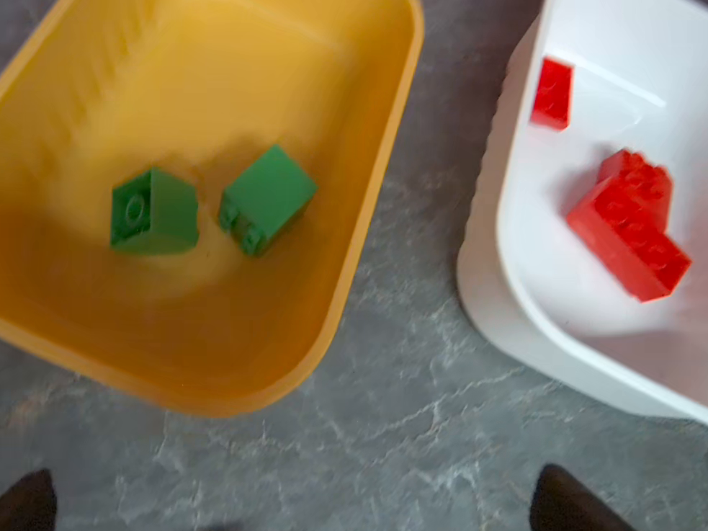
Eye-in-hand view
which object is closer to the fingertips, the yellow container near (234, 28) or the green brick near (272, 190)? pick one please.
1) the yellow container
2) the green brick
2)
Taking the green brick near (272, 190) as the reference point, is the white container near (685, 94) to the right or to the left in the picture?
1) right
2) left
1)
